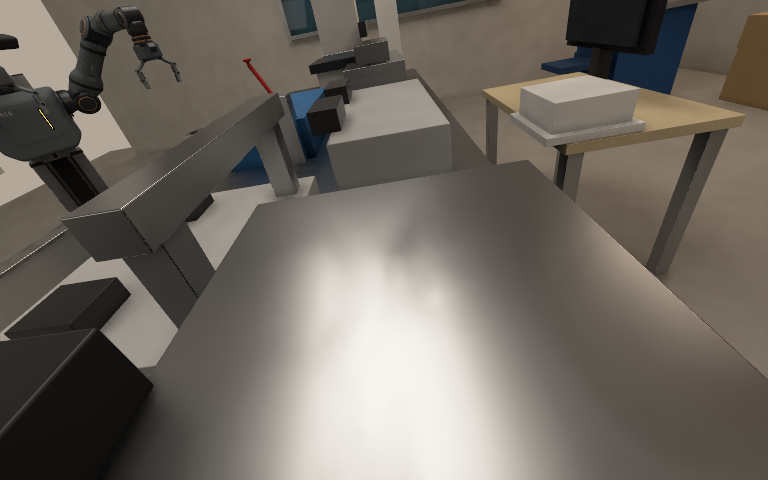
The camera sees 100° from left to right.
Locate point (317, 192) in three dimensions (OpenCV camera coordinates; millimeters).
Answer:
(-175, -125, 850)

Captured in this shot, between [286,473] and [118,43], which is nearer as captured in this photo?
[286,473]

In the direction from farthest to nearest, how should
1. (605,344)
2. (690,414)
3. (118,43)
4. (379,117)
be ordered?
(118,43) → (379,117) → (605,344) → (690,414)

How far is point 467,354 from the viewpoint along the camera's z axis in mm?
165

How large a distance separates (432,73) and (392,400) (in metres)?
5.591

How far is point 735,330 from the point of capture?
4.126 ft

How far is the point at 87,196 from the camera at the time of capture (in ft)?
5.402

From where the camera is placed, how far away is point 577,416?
0.133 metres

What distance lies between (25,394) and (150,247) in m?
0.204

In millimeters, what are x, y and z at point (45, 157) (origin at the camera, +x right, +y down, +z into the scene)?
(-1570, -383, 1498)

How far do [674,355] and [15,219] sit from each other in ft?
19.150

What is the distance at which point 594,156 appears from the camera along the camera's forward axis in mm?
2662

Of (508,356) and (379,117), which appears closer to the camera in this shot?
(508,356)

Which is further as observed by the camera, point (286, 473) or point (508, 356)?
point (508, 356)

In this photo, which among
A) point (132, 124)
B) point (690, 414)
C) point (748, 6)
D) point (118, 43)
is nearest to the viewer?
point (690, 414)

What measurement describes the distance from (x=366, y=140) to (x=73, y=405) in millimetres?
716

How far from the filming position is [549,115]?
45.81 inches

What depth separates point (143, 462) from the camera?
0.148 m

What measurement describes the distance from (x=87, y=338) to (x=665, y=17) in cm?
461.0

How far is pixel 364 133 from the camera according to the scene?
0.808 metres

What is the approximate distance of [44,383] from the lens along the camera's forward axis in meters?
0.130

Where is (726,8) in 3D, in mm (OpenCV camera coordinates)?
(3892, -2630, 3672)

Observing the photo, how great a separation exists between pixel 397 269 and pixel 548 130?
120.5 centimetres
